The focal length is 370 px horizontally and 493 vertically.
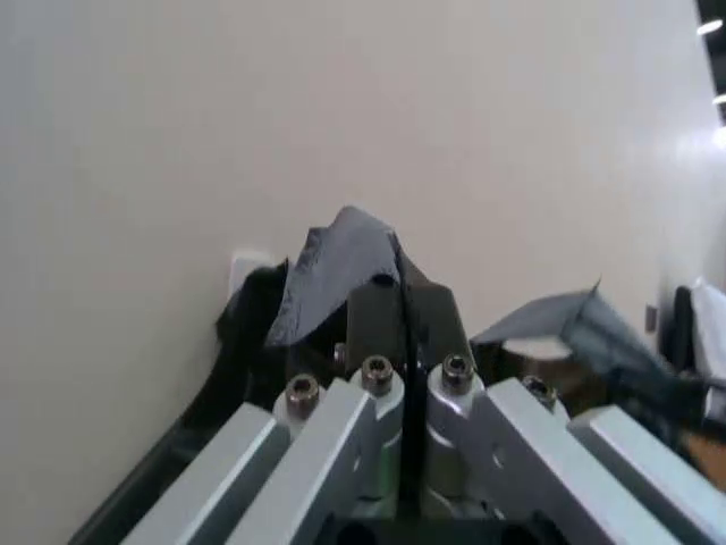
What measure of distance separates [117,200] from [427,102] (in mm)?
448

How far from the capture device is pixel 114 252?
322mm

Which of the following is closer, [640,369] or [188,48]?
[640,369]

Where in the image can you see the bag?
[339, 263]

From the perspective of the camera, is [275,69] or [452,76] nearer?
[275,69]

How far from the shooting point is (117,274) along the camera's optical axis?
325 mm

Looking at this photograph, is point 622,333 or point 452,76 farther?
point 452,76

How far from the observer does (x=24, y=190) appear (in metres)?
0.282

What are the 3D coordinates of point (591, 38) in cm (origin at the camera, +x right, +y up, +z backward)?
(59.4, 45.6, -93.4)

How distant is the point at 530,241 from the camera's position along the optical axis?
827 mm

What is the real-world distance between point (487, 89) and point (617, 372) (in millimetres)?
591

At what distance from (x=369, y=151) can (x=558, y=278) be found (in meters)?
0.649

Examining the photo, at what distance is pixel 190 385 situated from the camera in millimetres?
368

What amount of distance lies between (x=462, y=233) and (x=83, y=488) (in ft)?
1.919

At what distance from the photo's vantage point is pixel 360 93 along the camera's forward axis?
49.8cm

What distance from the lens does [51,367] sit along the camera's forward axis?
297mm

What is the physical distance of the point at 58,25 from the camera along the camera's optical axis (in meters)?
0.292

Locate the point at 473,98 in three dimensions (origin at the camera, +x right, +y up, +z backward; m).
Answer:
(0.208, 0.244, -0.676)
